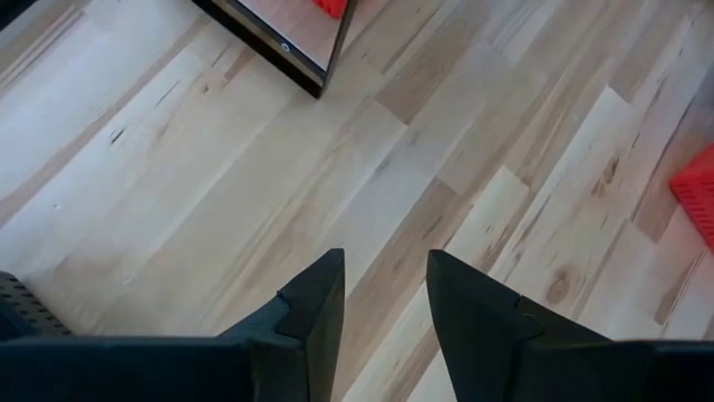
| camera range to the red basket at (693, 182) (cm) | 33.9 |
| the red basket at (693, 182) lateral position vs fingertips (cm; count right as positive) | 30.5 |
